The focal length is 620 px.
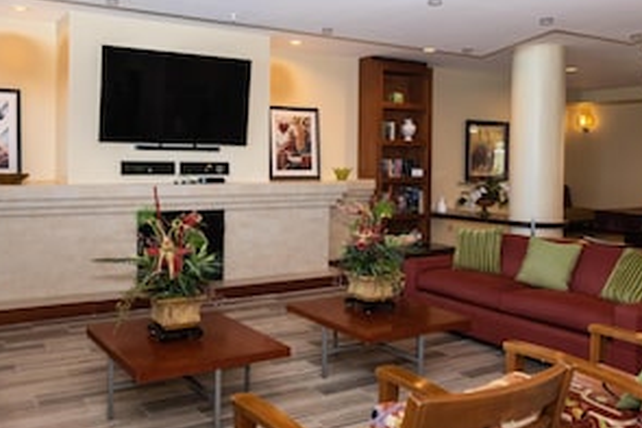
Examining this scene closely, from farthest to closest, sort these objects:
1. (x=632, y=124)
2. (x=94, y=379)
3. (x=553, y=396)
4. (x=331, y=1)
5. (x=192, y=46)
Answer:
(x=632, y=124) → (x=192, y=46) → (x=331, y=1) → (x=94, y=379) → (x=553, y=396)

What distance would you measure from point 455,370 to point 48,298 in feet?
12.0

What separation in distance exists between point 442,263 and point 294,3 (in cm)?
274

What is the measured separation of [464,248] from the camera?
587cm

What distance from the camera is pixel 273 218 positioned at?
23.3 ft

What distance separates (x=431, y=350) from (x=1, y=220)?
3914 mm

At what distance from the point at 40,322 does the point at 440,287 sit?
11.5 feet

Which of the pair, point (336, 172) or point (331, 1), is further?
point (336, 172)

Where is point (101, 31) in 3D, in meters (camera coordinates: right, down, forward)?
(-2.16, -1.80, 5.76)

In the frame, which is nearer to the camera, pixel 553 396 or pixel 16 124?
pixel 553 396

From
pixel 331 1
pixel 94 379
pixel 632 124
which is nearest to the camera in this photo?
pixel 94 379

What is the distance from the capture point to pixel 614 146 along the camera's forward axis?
42.2 feet

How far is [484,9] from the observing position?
5.79m

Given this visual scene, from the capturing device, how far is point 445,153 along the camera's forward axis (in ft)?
31.7

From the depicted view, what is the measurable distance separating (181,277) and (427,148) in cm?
604

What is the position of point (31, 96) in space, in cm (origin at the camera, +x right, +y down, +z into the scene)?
(-300, -122, 604)

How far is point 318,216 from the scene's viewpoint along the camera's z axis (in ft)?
24.4

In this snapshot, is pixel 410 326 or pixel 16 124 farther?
pixel 16 124

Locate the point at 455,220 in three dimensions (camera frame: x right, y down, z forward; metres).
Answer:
(1.84, 0.05, 8.99)

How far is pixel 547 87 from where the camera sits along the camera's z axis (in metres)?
7.51

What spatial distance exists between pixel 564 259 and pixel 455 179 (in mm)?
4763

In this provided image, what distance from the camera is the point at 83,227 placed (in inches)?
231

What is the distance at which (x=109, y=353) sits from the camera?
11.2 feet
